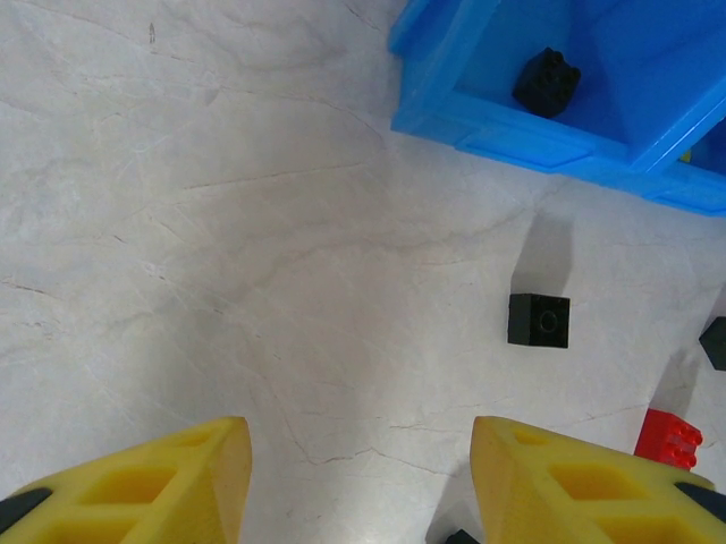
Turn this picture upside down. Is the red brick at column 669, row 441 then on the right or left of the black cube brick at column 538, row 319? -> left
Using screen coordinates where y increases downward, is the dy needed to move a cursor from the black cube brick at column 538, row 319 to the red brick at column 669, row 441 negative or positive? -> positive
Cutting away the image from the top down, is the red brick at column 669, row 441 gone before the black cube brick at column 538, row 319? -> no
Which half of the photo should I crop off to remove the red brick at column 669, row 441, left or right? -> right
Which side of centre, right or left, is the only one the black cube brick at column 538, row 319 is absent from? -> left
